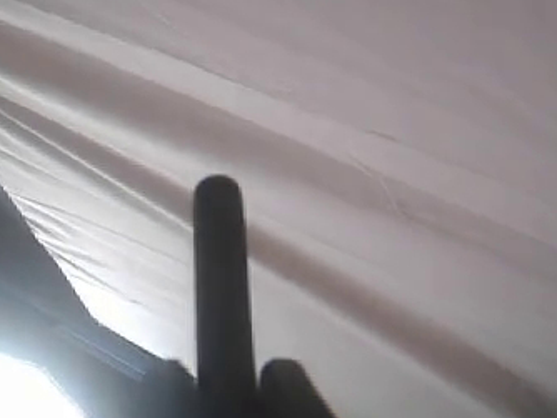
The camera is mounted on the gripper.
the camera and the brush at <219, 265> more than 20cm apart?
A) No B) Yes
A
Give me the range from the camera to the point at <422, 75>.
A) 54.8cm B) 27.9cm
A
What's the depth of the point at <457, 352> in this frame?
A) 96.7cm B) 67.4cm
A
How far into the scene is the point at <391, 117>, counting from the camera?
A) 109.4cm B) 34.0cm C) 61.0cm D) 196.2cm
C
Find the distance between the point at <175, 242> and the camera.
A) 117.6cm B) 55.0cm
A
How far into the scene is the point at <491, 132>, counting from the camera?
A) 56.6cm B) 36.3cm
A
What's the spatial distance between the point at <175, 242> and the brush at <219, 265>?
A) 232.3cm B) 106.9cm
B
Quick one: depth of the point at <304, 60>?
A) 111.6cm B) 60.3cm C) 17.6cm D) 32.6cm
B
